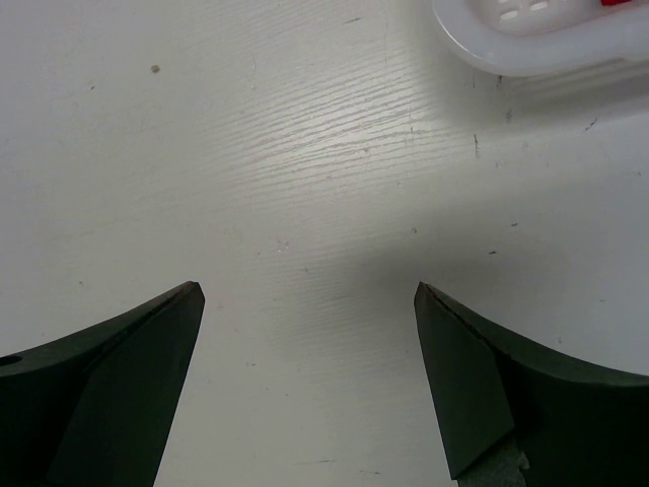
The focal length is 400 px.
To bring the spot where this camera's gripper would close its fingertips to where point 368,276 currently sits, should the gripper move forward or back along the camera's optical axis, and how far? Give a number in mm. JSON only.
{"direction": "forward", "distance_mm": 131}

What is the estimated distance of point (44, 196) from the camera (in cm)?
32.5

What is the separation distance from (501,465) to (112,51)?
0.339 meters

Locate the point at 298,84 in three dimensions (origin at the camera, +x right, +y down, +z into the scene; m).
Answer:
(-0.018, -0.110, 0.265)

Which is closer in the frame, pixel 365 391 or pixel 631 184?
pixel 631 184

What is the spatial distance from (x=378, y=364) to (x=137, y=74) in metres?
0.276

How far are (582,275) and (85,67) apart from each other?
37.8cm

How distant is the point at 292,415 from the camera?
316mm

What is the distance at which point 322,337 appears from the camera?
0.974 ft

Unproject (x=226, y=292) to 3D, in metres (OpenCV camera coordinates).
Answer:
(-0.076, 0.033, 0.307)

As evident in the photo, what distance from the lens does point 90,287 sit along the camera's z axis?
33.4 cm

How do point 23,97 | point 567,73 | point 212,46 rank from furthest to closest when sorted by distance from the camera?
point 23,97 → point 212,46 → point 567,73

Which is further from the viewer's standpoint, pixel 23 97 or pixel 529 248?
pixel 23 97

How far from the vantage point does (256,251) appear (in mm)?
295

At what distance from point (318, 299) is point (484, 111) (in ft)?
0.547

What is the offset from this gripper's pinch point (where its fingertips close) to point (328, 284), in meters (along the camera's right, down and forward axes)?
(0.009, 0.009, 0.139)

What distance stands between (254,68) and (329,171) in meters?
0.087

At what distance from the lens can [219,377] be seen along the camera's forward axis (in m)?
0.324

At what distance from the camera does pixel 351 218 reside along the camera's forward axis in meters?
0.275

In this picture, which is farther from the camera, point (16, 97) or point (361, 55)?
point (16, 97)

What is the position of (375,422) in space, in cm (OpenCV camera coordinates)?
(3.9, 13.2, 30.2)

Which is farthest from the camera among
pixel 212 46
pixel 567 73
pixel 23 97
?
pixel 23 97

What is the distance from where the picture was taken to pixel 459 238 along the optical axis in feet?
0.858

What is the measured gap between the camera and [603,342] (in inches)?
10.02

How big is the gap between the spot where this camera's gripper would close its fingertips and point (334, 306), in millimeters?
144

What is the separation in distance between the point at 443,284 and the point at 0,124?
370 mm

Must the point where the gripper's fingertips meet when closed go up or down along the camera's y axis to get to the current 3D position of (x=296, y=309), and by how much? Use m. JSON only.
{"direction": "down", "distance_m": 0.028}
